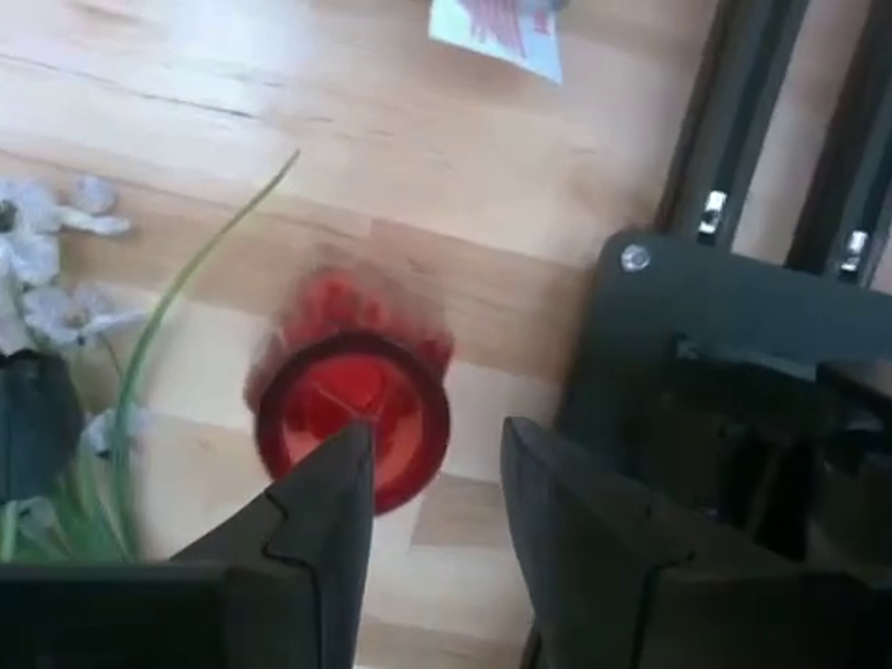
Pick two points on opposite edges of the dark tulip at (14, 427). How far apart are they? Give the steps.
Real size ≈ 4.4 cm
Opposite edges: (8, 499), (22, 350)
Size in pixels = √((22 − 8)² + (499 − 350)²) = 150 px
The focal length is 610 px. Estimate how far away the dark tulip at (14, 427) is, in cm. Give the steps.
Depth = focal length × real size / size in pixels = 610 × 4.4 / 150 = 17.9 cm
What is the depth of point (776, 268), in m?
0.207
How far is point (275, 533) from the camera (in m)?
0.064
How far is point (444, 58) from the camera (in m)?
0.210
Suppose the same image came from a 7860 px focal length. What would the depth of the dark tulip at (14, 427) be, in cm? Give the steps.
Depth = focal length × real size / size in pixels = 7860 × 4.4 / 150 = 230.6 cm
